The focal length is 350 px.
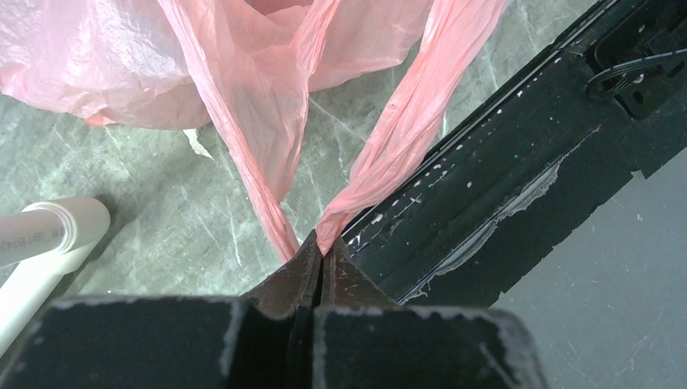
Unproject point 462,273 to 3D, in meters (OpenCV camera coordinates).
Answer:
(0.093, 0.060, 0.272)

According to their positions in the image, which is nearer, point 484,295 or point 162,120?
point 162,120

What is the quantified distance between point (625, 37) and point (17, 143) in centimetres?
44.4

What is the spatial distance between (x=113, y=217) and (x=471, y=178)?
265mm

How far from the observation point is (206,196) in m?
0.254

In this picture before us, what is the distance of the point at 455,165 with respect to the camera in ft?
0.872

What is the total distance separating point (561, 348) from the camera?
289 millimetres

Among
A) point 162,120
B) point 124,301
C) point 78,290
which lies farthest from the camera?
point 78,290

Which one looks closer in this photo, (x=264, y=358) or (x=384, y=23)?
(x=264, y=358)

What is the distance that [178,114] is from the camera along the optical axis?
8.07 inches

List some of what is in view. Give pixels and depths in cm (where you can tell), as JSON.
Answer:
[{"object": "bag handle", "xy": [267, 186]}, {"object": "black rail", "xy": [502, 186], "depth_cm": 26.9}]

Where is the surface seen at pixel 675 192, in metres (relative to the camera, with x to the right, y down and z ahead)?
(0.270, -0.003, 0.280)

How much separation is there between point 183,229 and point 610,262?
33.8cm

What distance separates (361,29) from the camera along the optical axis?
218mm

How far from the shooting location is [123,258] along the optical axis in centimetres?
25.4

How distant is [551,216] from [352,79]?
0.614 feet

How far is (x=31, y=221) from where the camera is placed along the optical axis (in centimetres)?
18.1

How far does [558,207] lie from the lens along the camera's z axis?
0.894 ft
